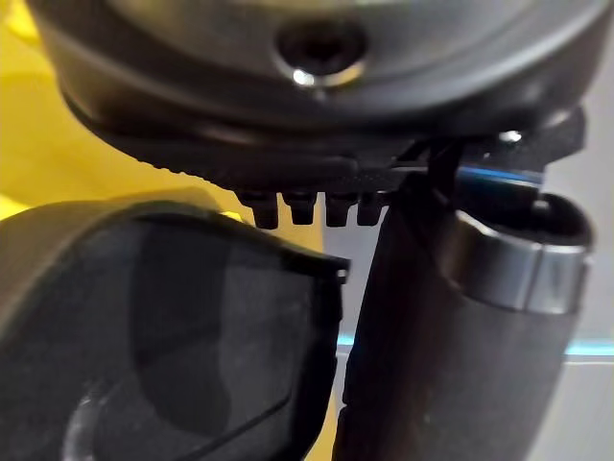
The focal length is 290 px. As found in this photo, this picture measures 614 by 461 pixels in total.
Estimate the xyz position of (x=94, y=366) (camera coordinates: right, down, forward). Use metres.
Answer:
(-0.060, 0.032, 0.076)

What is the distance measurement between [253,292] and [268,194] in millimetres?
40

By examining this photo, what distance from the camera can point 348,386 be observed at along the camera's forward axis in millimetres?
82

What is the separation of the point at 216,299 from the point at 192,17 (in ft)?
0.275

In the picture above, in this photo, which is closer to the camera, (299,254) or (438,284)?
(438,284)

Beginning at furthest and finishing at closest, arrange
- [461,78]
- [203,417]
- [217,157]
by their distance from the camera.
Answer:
[203,417], [217,157], [461,78]

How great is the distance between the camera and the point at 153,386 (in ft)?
0.291

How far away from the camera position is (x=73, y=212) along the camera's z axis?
0.084 m

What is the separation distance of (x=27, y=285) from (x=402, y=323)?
8.3 centimetres

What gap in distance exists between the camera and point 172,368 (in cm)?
9.2

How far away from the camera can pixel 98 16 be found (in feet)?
0.126

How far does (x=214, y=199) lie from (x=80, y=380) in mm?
103

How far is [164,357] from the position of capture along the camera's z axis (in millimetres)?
90

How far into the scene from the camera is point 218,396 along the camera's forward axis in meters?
0.107

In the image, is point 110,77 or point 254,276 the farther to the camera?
point 254,276

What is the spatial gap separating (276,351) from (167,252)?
0.214 feet

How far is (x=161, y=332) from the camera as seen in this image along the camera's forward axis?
8.9 cm

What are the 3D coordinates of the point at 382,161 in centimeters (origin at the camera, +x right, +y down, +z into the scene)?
(1.4, -1.8, 6.2)

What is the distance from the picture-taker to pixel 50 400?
68 millimetres

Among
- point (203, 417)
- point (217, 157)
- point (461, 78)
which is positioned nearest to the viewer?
point (461, 78)

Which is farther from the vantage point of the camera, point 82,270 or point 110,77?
point 82,270

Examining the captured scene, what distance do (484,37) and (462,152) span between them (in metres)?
0.018

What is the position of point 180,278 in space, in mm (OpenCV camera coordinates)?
(-44, 10, 92)
